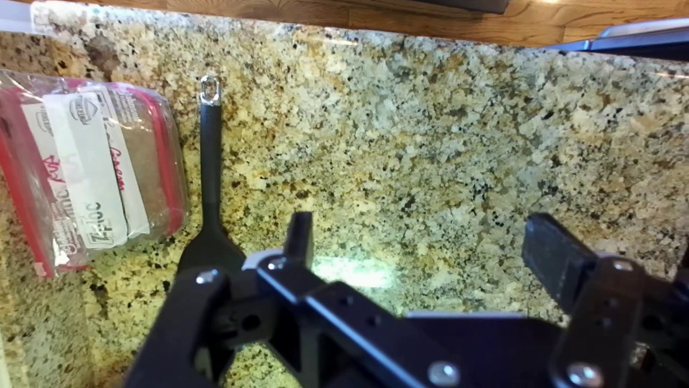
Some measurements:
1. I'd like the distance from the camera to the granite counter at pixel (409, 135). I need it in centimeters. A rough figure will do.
44 centimeters
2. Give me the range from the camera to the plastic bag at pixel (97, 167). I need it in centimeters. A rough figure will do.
38 centimeters
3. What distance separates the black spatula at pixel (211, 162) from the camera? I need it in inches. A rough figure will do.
17 inches
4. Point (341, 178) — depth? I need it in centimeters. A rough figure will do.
46 centimeters
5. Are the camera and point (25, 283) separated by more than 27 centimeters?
Yes
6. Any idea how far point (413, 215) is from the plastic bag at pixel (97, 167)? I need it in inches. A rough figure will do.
13 inches
